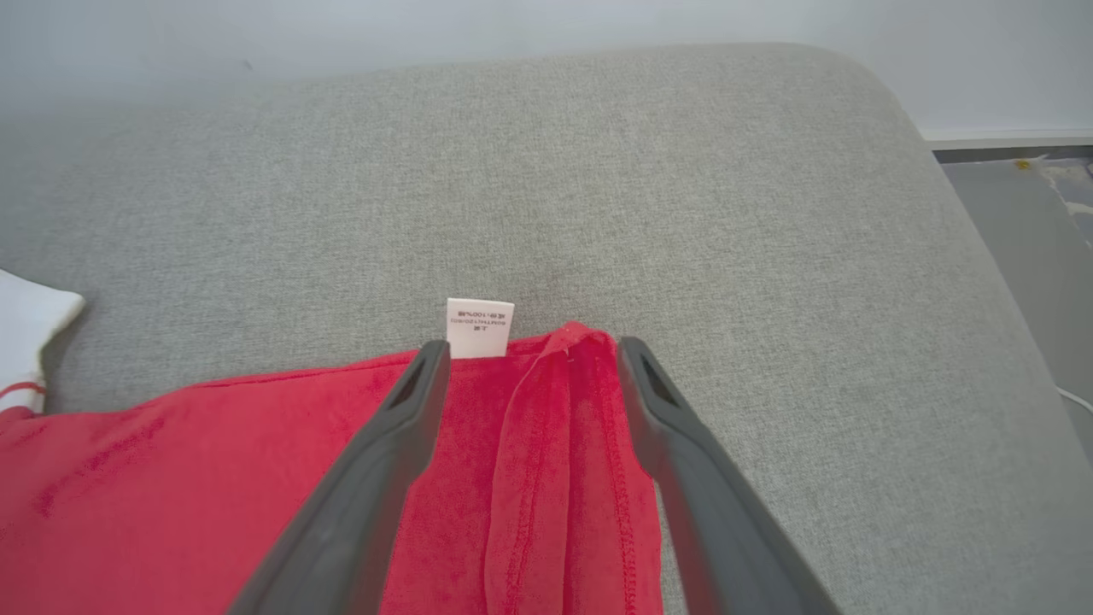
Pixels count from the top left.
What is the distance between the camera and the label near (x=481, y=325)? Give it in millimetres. The depth is 172 mm.
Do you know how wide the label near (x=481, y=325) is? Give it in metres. About 0.026 m, judging by the image.
